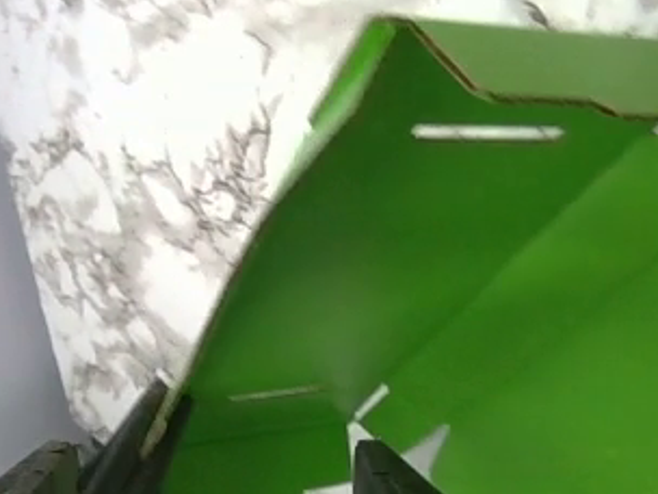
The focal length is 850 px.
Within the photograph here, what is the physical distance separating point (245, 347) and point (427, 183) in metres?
0.068

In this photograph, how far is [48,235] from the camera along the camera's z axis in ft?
1.977

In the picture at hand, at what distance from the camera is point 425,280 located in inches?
8.09

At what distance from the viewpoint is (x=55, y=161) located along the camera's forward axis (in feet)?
1.786

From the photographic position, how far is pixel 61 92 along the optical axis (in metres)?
0.503

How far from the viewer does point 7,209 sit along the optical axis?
26.81 inches

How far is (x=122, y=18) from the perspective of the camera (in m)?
0.408

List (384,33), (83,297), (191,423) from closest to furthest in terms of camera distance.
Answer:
(384,33) → (191,423) → (83,297)

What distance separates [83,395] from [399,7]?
1.564ft

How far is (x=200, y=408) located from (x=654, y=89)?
14.3 cm

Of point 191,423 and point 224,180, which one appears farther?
point 224,180

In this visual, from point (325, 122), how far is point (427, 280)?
0.235 feet

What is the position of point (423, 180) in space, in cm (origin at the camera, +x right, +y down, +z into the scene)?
(1.7, -1.2, 16.6)

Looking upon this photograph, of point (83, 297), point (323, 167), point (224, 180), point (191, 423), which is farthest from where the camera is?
point (83, 297)

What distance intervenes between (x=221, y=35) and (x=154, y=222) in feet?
0.421

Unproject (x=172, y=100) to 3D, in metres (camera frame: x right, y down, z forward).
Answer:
(-0.071, -0.065, 0.386)

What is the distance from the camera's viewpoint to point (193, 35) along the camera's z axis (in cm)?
35.4

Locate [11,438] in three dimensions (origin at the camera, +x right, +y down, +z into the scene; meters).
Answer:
(-0.270, 0.162, 0.691)

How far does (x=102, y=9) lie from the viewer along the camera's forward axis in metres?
0.422

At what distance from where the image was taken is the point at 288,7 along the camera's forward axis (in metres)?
0.296

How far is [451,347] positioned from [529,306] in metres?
0.029

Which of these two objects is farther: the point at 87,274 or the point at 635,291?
the point at 87,274

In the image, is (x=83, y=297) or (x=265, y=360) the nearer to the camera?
(x=265, y=360)
